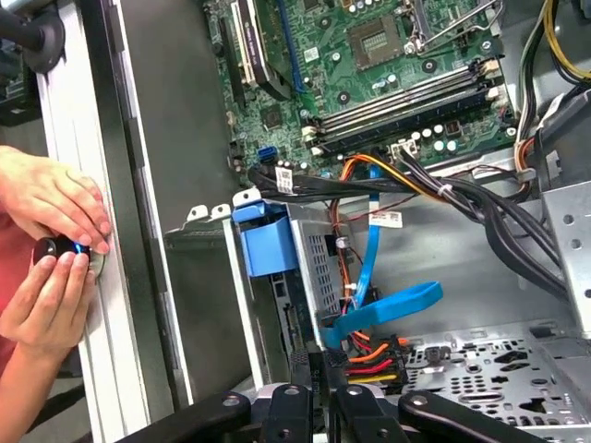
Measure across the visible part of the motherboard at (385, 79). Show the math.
Actual span ≈ 25.3 cm
Opposite edges: (222, 93), (500, 70)
Apparent span = √((500 − 222)² + (93 − 70)²) = 279 px
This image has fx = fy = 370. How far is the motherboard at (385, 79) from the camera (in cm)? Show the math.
Distance = focal length × actual span / apparent span = 370 × 25.3 / 279 = 33.6 cm
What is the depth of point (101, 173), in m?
0.467
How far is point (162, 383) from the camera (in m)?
0.205
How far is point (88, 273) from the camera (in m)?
0.436
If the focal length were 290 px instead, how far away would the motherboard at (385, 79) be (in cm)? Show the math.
Distance = focal length × actual span / apparent span = 290 × 25.3 / 279 = 26.3 cm
